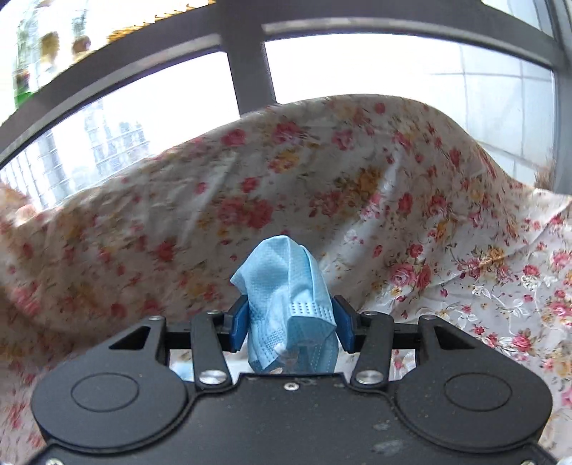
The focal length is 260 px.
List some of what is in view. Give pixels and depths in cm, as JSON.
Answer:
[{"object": "floral cloth", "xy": [393, 221], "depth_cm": 26.4}, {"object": "crumpled light blue face mask", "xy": [286, 297], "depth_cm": 11.0}]

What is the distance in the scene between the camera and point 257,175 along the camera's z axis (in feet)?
0.855

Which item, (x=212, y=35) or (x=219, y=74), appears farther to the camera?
(x=219, y=74)

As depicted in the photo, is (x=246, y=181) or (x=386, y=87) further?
(x=386, y=87)

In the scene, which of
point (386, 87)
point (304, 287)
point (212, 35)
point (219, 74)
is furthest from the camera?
point (386, 87)

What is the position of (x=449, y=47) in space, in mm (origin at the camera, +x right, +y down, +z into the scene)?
(464, -562, 549)

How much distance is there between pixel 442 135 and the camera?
28.8cm

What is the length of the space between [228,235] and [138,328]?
18.9cm

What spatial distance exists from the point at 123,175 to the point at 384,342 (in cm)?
31.8

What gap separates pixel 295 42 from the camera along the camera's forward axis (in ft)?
1.392

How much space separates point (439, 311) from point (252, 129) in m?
0.271

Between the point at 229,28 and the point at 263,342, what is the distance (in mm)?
420

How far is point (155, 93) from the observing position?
0.447 meters

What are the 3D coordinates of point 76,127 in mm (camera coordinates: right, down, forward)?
(-498, -246, 423)

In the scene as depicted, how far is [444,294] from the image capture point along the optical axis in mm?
250

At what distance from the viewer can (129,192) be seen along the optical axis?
0.853ft

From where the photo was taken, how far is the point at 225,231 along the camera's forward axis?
261 millimetres

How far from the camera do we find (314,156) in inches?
10.39
